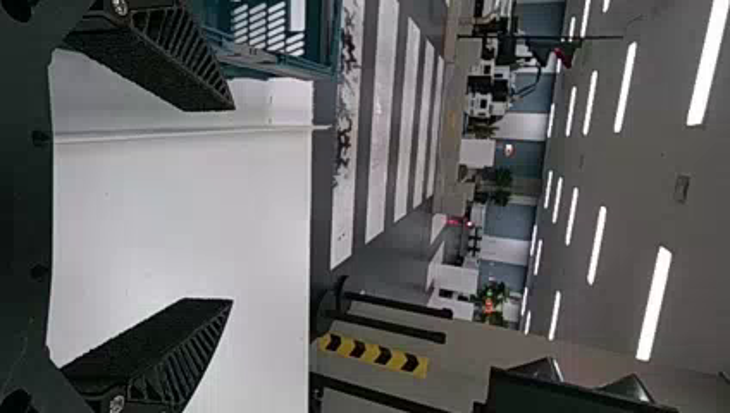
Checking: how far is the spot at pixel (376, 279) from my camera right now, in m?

Approximately 3.953 m.

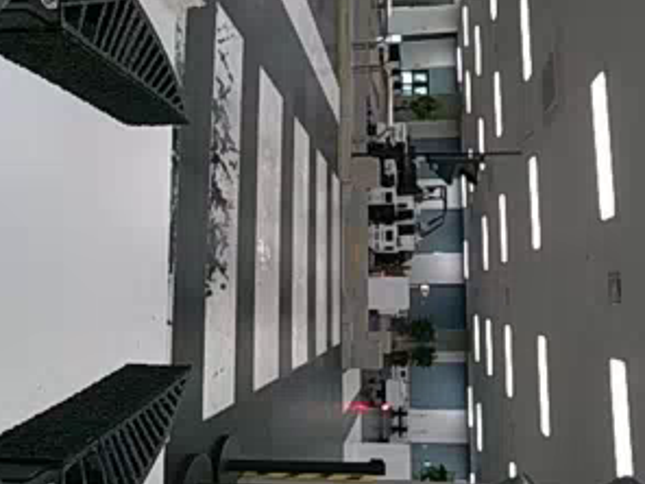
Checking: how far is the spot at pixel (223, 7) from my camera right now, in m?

Approximately 2.785 m.

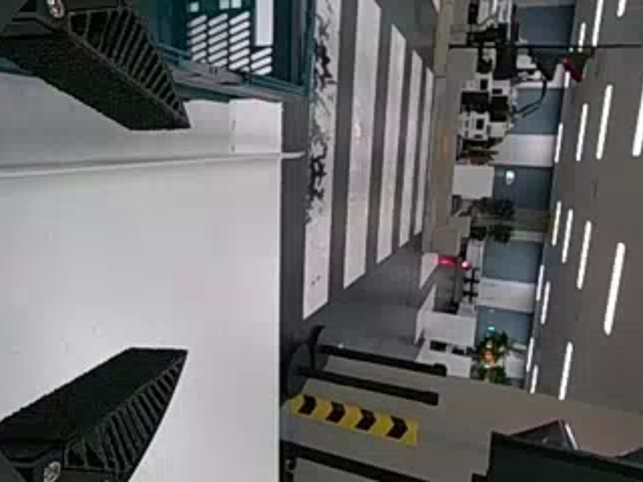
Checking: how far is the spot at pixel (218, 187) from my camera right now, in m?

Approximately 0.591 m.

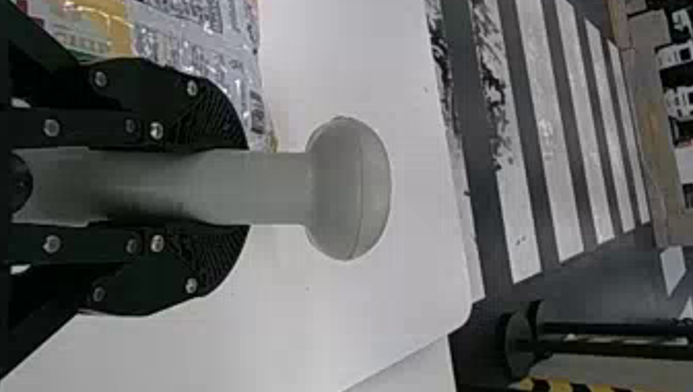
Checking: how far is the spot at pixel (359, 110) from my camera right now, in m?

Approximately 0.502 m.

